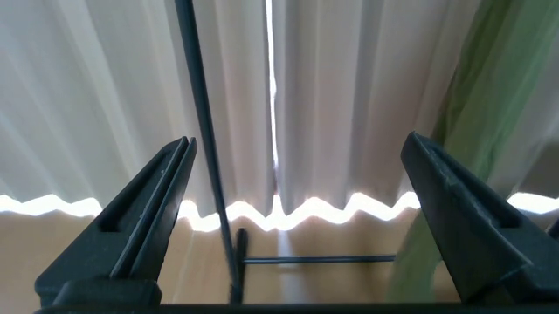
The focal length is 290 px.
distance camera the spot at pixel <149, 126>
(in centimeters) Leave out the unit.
82.2

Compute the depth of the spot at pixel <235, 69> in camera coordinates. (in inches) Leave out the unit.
27.9

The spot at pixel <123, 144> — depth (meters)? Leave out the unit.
0.854

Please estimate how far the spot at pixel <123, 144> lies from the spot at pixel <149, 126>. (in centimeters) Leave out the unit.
11.1

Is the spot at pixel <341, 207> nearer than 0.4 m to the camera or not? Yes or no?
no

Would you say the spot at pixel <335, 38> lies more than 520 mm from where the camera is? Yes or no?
yes

